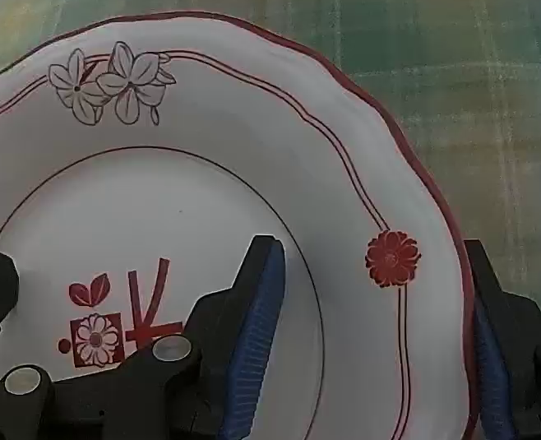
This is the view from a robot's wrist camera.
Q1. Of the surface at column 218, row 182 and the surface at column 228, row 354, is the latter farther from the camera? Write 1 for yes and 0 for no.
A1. 0

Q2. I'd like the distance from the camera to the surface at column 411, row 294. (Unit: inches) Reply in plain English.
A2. The distance from the camera to the surface at column 411, row 294 comes out to 3.8 inches.

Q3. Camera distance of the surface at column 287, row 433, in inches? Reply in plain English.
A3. The camera sees the surface at column 287, row 433 at a depth of 4.5 inches.

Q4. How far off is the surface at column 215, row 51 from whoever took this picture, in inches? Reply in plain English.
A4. The z-distance from the camera to the surface at column 215, row 51 is 4.9 inches.

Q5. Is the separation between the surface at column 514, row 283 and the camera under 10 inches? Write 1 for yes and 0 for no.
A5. 1

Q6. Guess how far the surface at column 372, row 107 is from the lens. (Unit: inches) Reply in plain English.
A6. The estimated depth of the surface at column 372, row 107 from the camera is 4.2 inches.

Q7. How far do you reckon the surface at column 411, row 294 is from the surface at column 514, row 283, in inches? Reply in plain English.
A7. Measured in 3D, the distance from the surface at column 411, row 294 to the surface at column 514, row 283 is 1.9 inches.

